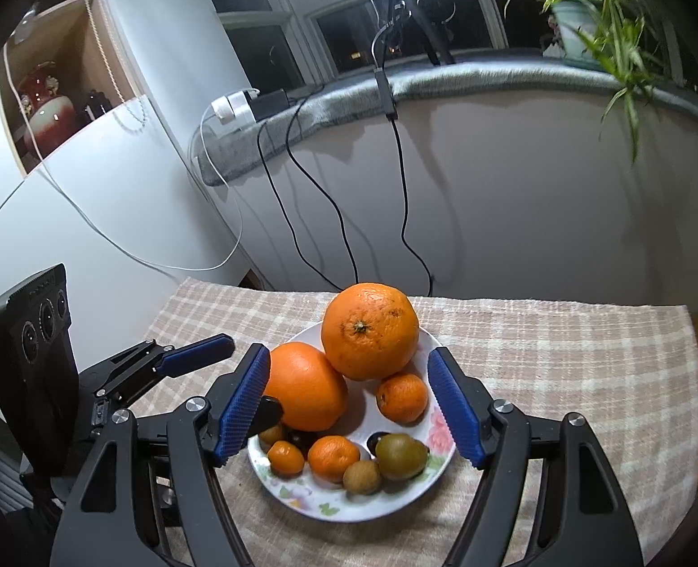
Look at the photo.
What's the distance from my viewpoint to the white flowered plate seen at <340, 509>?

14.0 cm

Which of the checked tablecloth seen at <547, 354> and the spot at pixel <484, 89> is the camera farther from?

The spot at pixel <484, 89>

Looking at this photo, what's the depth of the spot at pixel <240, 150>?

41.8 cm

